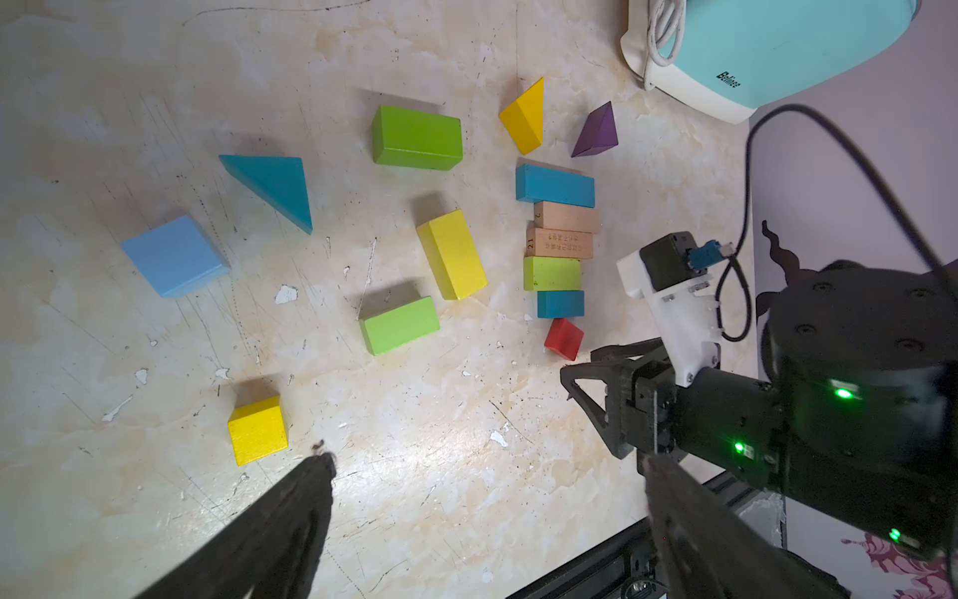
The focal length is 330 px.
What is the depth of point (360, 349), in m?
0.242
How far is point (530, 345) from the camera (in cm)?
31.9
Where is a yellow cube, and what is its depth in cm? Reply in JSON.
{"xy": [257, 427], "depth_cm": 19.1}
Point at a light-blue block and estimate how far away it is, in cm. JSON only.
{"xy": [174, 254], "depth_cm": 17.0}
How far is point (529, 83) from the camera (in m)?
0.325
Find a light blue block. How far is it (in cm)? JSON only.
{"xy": [540, 183], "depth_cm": 31.0}
